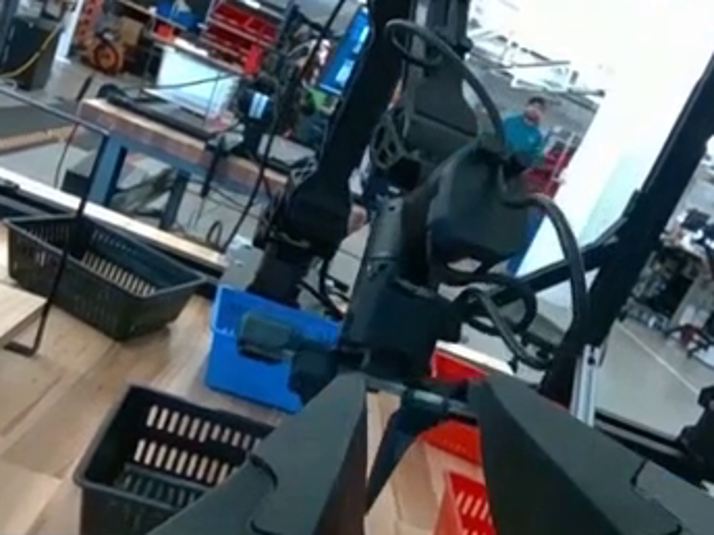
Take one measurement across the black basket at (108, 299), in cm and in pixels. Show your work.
Actual size ≈ 17.2 cm
Opposite edges: (6, 222), (174, 316)
Apparent size = sqrt((174 - 6)^2 + (316 - 222)^2) = 193 px
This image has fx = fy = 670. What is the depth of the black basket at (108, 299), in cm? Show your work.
Distance from the camera = focal length * actual size / apparent size = 670 * 17.2 / 193 = 59.7 cm
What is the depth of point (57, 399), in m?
0.476
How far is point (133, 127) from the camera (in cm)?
161.1
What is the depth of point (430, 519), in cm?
52.4
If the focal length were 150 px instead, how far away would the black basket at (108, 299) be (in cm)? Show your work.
Distance from the camera = focal length * actual size / apparent size = 150 * 17.2 / 193 = 13.4 cm
